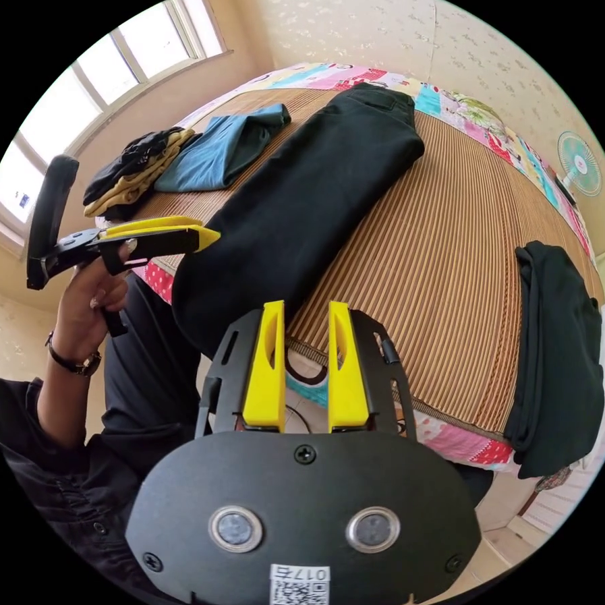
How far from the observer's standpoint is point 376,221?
9.40 inches

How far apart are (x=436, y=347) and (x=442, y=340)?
12mm

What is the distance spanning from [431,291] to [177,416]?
0.430m

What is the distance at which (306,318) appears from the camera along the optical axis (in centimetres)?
21.2

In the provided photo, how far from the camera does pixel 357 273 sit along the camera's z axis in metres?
0.221

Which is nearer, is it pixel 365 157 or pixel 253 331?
pixel 253 331

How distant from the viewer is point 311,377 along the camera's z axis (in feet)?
0.665

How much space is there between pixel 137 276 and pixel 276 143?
0.395m

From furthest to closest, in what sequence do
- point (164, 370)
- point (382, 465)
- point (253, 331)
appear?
point (164, 370) → point (253, 331) → point (382, 465)

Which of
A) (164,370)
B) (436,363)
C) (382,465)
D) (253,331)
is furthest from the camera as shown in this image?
(164,370)

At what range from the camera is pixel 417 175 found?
0.259m

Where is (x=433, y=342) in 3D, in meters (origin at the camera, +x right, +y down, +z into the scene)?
(0.160, 0.047, 0.194)

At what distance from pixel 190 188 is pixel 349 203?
0.311 m

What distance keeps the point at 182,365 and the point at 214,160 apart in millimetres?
393

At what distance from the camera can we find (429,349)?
0.192 meters

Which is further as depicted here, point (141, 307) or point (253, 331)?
point (141, 307)

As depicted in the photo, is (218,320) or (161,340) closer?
(218,320)

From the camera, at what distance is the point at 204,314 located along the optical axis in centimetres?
20.5

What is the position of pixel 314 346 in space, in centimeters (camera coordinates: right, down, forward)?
(1.3, 4.8, 20.2)

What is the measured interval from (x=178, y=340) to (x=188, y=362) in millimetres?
47

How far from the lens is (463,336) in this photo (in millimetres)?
187

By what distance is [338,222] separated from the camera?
213 mm

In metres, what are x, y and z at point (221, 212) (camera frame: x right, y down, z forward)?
(-0.114, -0.128, 0.235)
